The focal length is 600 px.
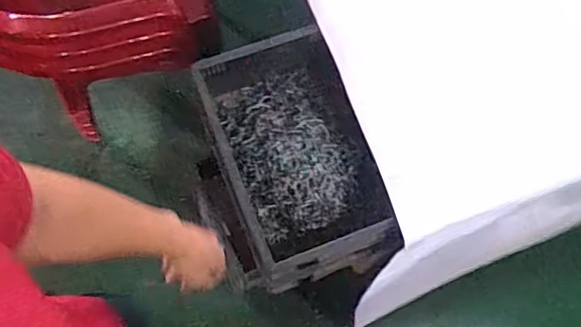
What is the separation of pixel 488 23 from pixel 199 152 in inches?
29.11

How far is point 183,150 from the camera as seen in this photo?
1.500m

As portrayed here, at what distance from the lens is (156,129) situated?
4.828 ft

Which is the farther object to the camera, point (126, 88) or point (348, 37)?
point (126, 88)

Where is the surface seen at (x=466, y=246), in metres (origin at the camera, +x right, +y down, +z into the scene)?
(0.374, 0.177, 1.269)

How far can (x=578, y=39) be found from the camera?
129.6cm

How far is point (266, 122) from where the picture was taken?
0.961 metres

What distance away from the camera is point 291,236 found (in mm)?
936

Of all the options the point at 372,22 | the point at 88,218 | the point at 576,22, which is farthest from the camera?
the point at 576,22

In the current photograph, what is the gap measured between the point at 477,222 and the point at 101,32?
0.830 metres

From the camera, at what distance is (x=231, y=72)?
0.988 metres

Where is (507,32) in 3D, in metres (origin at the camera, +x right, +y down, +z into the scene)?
(0.458, -0.275, 1.255)

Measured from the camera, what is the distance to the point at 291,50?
0.947m

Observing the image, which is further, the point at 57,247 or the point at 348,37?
the point at 348,37

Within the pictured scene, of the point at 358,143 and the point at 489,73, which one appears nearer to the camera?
the point at 358,143

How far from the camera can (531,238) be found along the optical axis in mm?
1340

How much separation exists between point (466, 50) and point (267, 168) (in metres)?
0.537

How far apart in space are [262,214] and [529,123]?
0.676 metres

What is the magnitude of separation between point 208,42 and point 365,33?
1.061 ft

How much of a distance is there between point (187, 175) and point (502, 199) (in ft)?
2.517

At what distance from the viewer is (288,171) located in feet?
2.966

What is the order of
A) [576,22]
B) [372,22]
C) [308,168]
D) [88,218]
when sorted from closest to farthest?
1. [88,218]
2. [308,168]
3. [372,22]
4. [576,22]

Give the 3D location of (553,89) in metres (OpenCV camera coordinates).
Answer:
(0.574, -0.161, 1.301)
